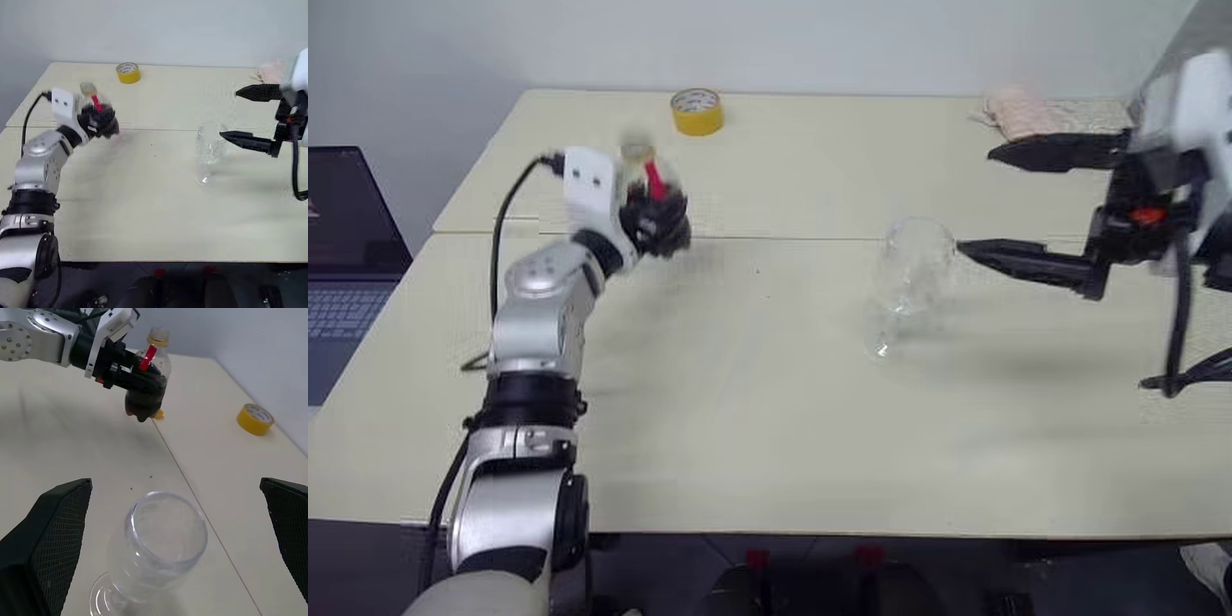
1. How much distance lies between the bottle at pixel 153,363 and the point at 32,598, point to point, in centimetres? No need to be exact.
38 cm
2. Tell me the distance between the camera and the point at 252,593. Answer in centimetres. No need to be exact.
35 cm
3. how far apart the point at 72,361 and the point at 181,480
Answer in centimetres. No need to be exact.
27 cm
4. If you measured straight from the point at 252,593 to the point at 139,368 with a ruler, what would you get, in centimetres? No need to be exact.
36 cm
